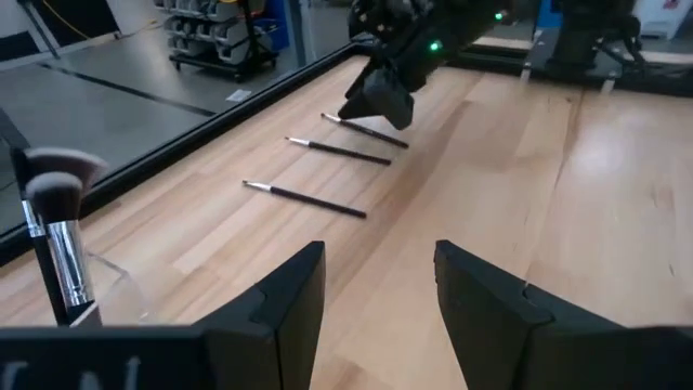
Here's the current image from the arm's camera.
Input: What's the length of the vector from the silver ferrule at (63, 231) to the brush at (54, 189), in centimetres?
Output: 2.3 centimetres
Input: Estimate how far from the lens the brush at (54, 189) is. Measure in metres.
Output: 0.186 metres
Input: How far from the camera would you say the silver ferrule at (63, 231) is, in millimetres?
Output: 187 millimetres
